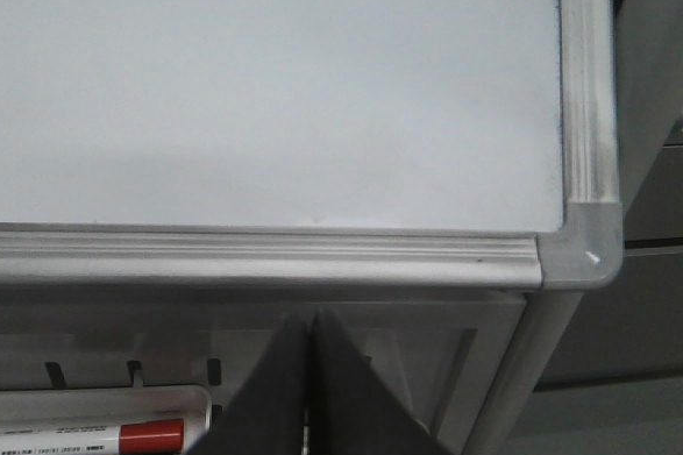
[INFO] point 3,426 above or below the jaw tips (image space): below
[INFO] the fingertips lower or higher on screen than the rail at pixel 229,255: lower
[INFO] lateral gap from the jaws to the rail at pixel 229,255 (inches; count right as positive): -1
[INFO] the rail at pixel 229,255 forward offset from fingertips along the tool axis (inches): 3
